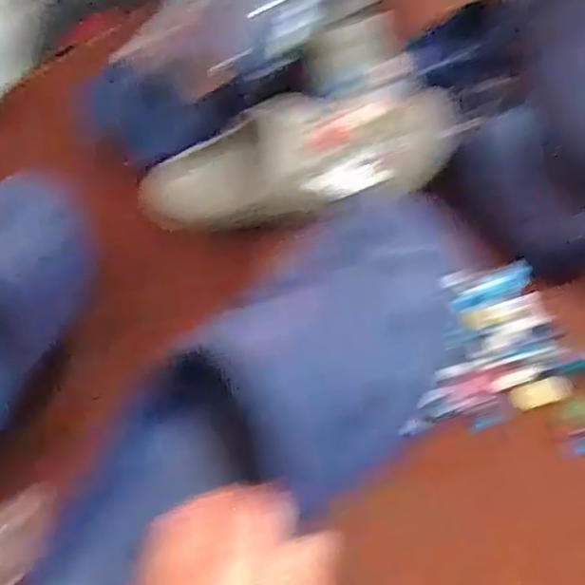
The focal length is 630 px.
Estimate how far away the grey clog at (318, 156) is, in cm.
61.4
